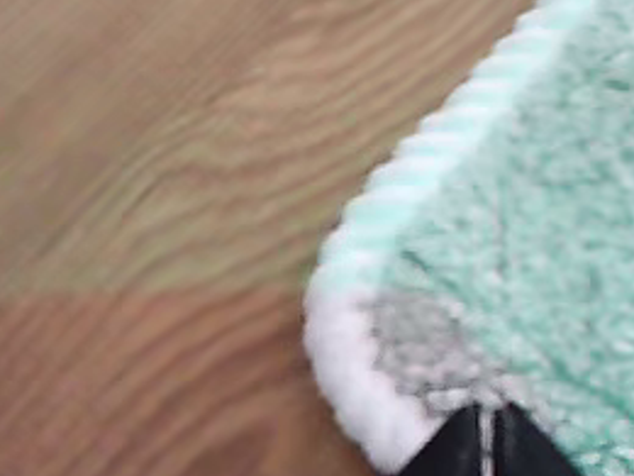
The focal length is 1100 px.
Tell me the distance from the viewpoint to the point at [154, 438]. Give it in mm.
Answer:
approximately 159 millimetres
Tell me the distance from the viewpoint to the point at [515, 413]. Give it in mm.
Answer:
approximately 129 millimetres
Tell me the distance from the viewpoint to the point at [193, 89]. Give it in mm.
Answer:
approximately 182 millimetres
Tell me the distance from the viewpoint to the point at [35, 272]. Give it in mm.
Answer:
approximately 173 millimetres
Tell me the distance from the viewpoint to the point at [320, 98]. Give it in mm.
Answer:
approximately 178 millimetres
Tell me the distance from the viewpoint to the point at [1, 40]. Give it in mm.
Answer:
approximately 192 millimetres
